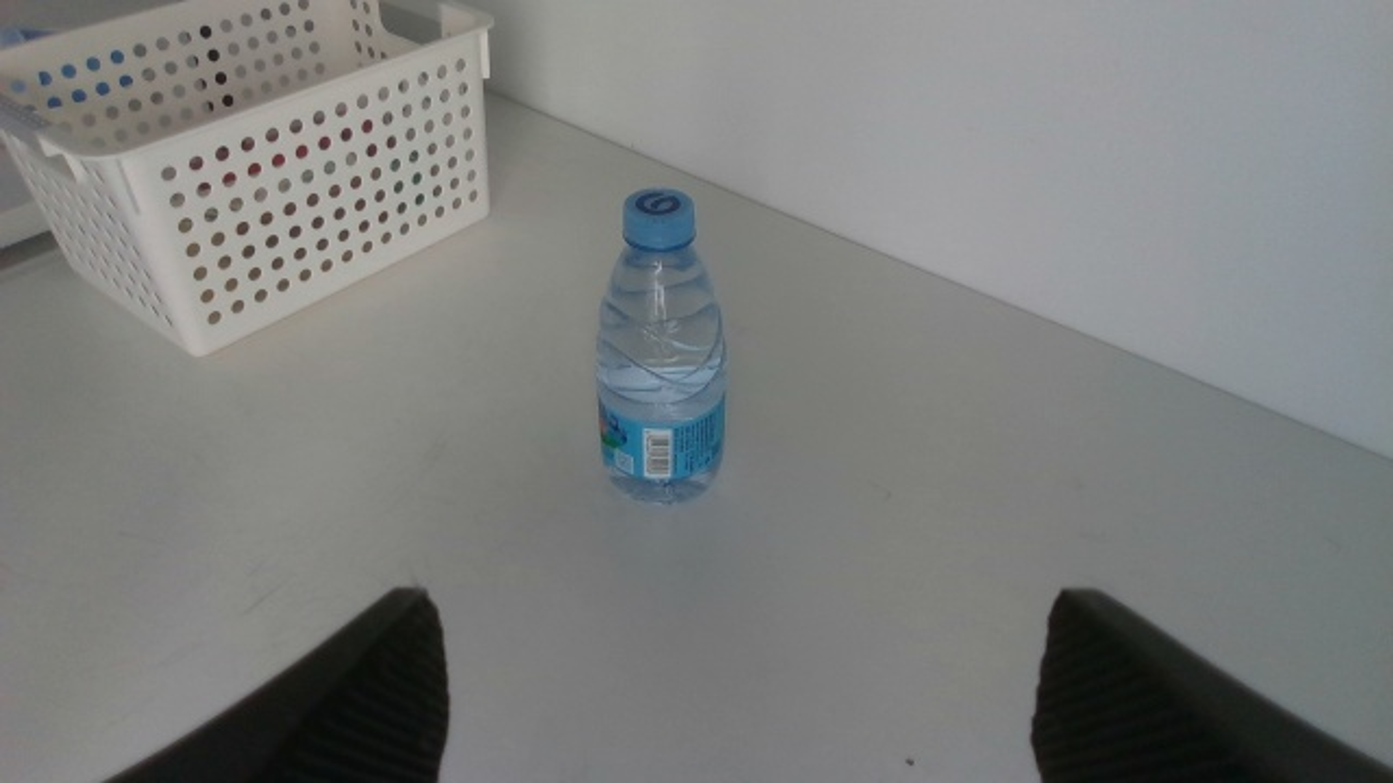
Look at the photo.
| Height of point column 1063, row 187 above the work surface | 9.1 cm |
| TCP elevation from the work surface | 27.3 cm |
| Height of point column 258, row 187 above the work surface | 10.1 cm |
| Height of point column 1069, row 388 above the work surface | 0.0 cm |
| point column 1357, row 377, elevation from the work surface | 4.2 cm |
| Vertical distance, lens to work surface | 37.2 cm |
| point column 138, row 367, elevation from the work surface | 0.0 cm |
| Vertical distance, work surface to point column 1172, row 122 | 14.9 cm |
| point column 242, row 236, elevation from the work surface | 7.6 cm |
